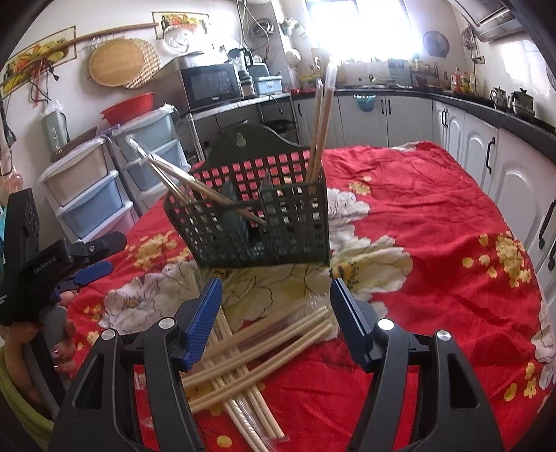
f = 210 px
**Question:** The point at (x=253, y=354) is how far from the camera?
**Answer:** 163 mm

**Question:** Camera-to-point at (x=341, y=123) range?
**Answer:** 1637 mm

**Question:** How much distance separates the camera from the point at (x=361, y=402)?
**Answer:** 112 mm

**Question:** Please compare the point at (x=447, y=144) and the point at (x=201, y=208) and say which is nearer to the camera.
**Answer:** the point at (x=201, y=208)

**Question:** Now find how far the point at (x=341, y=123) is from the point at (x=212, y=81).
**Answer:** 1160 mm

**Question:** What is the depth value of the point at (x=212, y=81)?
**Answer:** 950 mm

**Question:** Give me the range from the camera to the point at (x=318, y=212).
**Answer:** 204 mm

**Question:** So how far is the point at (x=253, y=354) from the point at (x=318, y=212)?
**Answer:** 145 mm

